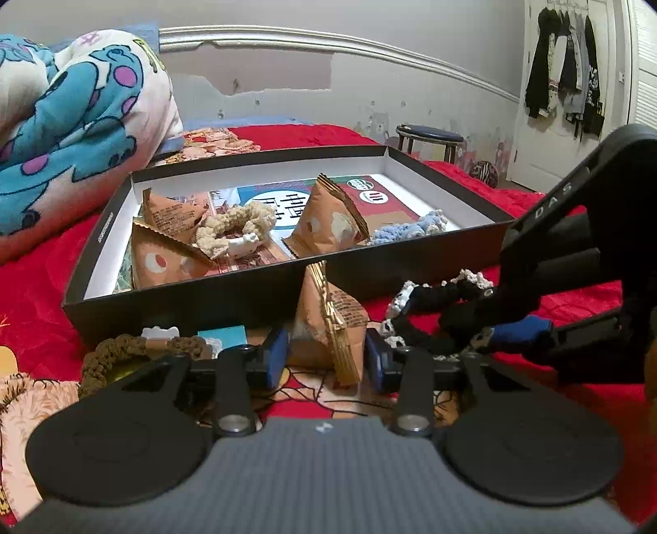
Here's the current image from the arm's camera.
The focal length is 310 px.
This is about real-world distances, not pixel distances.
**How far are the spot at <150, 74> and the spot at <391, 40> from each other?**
54.2 in

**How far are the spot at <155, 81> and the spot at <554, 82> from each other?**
109.6 in

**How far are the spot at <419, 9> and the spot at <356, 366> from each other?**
72.3 in

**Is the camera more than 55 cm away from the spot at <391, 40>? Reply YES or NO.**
YES

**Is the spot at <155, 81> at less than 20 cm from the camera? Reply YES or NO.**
NO

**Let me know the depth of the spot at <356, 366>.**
4.9 in

